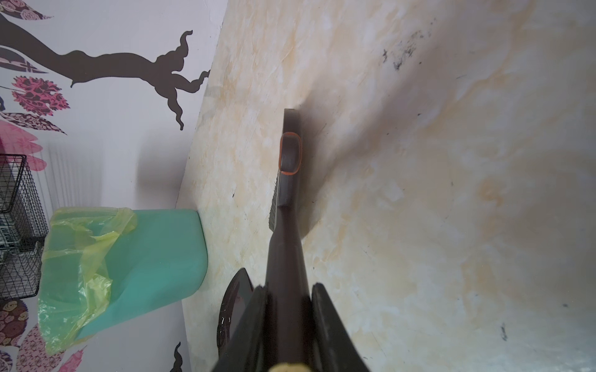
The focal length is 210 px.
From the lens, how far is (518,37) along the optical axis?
11.3 centimetres

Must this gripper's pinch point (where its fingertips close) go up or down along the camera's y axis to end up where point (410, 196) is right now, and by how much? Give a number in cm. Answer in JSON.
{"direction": "up", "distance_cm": 3.7}

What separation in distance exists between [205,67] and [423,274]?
1.954ft

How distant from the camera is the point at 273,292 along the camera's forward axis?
0.266ft

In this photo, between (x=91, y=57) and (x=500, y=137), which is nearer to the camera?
(x=500, y=137)

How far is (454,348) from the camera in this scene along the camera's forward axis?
13.4 centimetres

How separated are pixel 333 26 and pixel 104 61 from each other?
0.520m

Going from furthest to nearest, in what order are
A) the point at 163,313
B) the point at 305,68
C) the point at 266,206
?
the point at 163,313 → the point at 266,206 → the point at 305,68

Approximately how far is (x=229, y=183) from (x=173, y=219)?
18.9cm

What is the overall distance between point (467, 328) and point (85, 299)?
507 mm

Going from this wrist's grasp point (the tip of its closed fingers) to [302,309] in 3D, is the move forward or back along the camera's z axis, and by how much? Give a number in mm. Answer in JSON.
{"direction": "back", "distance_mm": 20}

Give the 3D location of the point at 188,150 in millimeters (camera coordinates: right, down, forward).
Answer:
(-331, -81, 692)

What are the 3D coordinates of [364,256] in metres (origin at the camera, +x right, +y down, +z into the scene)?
(0.066, 0.066, 0.183)

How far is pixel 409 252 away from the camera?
0.154 metres

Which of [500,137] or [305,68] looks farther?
[305,68]

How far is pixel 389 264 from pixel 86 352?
0.867m

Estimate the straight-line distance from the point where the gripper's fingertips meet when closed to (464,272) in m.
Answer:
0.116

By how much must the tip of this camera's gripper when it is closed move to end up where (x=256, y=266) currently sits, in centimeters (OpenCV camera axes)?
(-5.1, 8.2, 23.3)

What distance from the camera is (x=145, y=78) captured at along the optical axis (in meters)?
0.508

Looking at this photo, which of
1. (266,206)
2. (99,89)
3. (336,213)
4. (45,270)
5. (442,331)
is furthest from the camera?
(99,89)

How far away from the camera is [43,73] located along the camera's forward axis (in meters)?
0.427

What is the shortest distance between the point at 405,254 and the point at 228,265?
34.4 centimetres

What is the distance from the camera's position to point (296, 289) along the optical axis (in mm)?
82

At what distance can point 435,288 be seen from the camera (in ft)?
0.465

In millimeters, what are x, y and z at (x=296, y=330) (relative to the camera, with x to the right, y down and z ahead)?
(2, 46, 66)

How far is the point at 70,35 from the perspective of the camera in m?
0.407

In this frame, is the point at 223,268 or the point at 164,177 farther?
the point at 164,177
